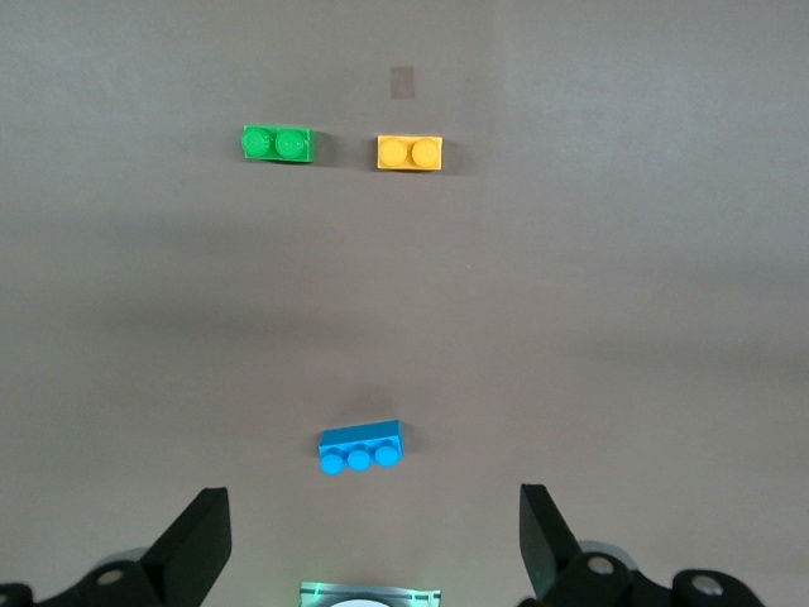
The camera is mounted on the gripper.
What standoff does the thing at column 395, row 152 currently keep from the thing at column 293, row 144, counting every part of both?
6.1 cm
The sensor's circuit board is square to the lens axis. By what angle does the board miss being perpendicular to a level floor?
74 degrees
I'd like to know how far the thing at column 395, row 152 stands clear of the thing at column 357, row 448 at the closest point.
29.2 cm
